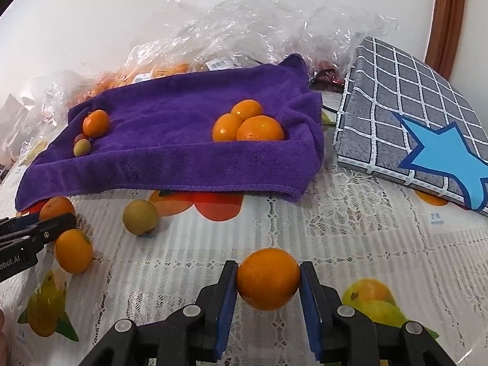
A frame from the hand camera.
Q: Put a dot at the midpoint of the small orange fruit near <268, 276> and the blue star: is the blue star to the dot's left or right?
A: right
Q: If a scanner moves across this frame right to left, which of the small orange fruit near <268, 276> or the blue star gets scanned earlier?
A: the blue star
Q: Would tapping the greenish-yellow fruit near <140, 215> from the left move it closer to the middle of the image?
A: yes
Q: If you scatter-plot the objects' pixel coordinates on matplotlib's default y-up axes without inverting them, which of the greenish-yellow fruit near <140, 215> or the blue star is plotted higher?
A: the greenish-yellow fruit
